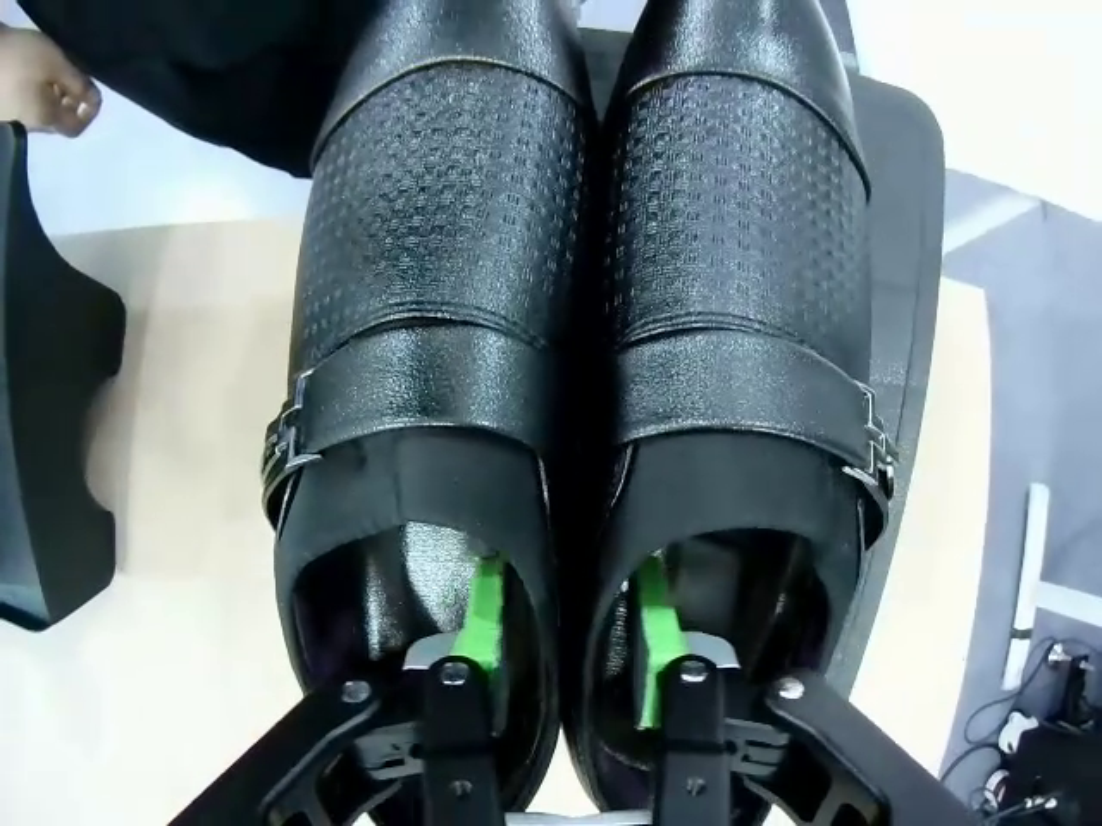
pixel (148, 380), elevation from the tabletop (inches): 0.0
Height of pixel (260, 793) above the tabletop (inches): 8.3
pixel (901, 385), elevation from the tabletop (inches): 3.8
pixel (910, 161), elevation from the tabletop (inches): 4.5
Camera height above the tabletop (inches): 11.4
